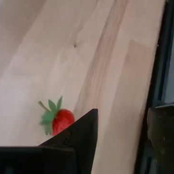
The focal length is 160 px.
| the strawberry located at (60, 120) lateral side | left |
| up-down alignment to the strawberry located at (60, 120), tool frame (meters; use signs: + is up) | -0.028 |
| axial distance tip to the strawberry located at (60, 120) (meters) | 0.040 |
